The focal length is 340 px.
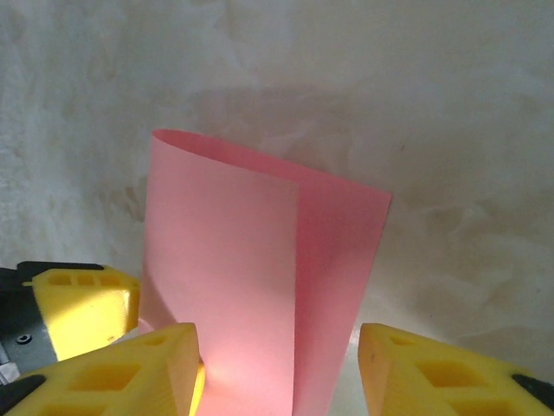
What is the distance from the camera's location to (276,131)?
12.7 centimetres

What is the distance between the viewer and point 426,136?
95 millimetres

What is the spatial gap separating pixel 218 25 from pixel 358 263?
0.110m

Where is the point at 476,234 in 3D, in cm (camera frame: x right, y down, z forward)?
(5.3, 0.6, 9.0)

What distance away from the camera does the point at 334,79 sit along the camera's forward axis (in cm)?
11.0

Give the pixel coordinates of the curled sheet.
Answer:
[234, 260]

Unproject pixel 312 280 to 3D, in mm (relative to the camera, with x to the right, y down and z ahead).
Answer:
(12, 24, 120)

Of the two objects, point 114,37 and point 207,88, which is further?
point 114,37

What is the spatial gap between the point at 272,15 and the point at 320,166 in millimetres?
59

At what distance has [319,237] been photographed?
118 mm

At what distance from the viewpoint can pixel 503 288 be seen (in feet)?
0.286

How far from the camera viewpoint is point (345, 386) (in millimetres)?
121

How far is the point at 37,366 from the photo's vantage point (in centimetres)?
17.0

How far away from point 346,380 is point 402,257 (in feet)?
0.167

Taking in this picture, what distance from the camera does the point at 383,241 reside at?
0.106 metres

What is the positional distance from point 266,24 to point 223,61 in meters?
0.025

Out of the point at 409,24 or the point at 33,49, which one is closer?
the point at 409,24

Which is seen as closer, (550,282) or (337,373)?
(550,282)
